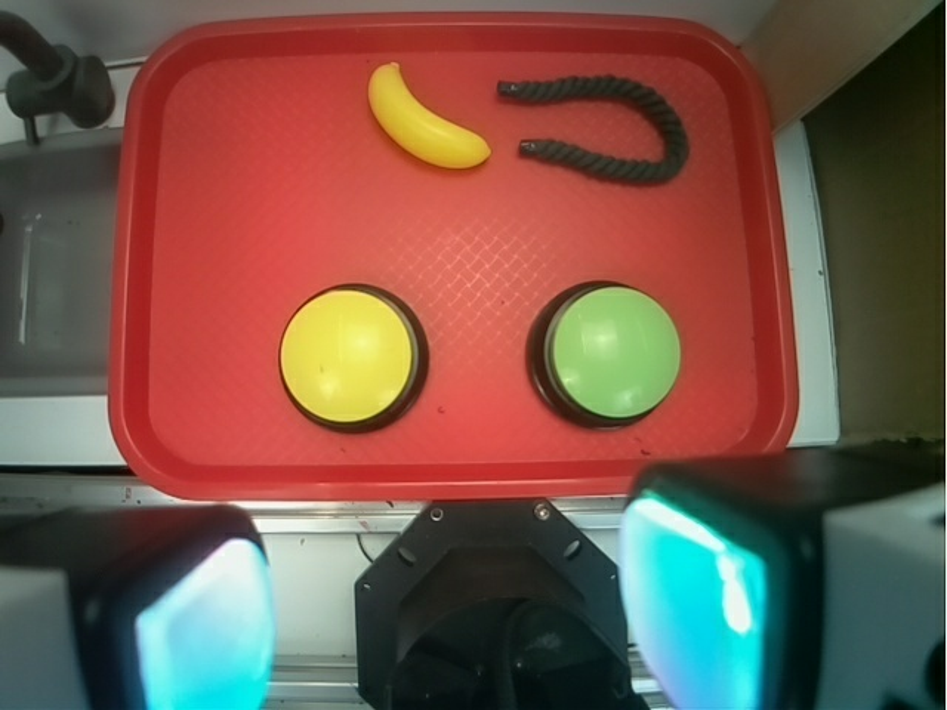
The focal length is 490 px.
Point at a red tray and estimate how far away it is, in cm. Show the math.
Pixel: (444, 457)
Edge pixels: (116, 258), (785, 254)
Size in the image = sqrt((785 - 116)^2 + (258 - 254)^2) = 669 px
Real size: about 42.5 cm
Depth = focal length * real size / size in the image = 490 * 42.5 / 669 = 31.1 cm
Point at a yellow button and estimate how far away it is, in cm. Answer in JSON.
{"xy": [354, 358], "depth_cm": 26.9}
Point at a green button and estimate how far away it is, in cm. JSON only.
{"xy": [607, 355], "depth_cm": 26.8}
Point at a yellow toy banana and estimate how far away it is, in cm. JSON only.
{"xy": [428, 130], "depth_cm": 29.5}
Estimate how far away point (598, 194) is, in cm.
30.9
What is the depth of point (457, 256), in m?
0.308
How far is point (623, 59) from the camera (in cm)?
31.4
